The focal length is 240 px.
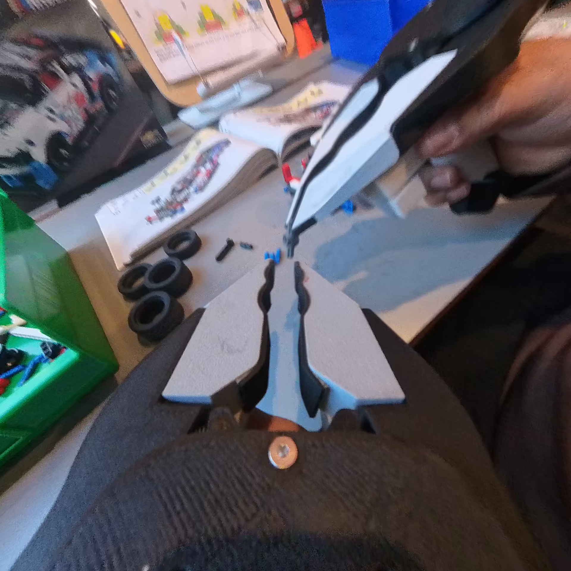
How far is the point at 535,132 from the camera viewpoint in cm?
12.9

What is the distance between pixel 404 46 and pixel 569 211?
366 mm

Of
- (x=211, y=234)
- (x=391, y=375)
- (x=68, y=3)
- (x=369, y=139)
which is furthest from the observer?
(x=68, y=3)

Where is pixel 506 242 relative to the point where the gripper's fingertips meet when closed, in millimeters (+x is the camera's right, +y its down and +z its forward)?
(184, -21, 46)

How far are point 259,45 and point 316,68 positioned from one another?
0.591ft

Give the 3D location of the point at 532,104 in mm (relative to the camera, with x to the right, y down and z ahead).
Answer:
(117, -86, 114)

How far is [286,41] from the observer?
1.739 feet

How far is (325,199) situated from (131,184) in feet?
1.56

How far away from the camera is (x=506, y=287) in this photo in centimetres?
25.6

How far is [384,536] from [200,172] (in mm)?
417

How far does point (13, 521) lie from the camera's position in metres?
0.16

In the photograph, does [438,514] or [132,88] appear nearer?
[438,514]

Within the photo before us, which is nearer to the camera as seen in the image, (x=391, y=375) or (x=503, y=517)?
(x=503, y=517)

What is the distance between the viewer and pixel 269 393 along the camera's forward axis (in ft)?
0.57

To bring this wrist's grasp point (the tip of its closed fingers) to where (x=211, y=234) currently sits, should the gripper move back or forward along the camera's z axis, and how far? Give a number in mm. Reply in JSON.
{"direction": "forward", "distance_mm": 149}

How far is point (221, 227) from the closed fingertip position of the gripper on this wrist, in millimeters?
184

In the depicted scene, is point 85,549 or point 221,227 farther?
point 221,227

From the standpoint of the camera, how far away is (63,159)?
47.2cm

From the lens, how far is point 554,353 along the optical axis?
0.616 feet

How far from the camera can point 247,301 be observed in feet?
0.32

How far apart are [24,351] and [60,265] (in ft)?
0.32

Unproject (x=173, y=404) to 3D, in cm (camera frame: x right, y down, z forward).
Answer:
(-2.9, 3.1, 6.3)

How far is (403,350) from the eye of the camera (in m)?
0.08

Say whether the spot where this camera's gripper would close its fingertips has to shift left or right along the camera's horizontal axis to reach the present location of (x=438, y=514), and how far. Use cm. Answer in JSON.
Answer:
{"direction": "right", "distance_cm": 2.7}

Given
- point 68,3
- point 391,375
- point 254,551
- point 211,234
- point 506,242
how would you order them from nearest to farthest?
point 254,551 < point 391,375 < point 506,242 < point 211,234 < point 68,3

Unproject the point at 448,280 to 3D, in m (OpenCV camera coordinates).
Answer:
(0.130, -0.004, 0.191)

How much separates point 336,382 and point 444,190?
0.17 m
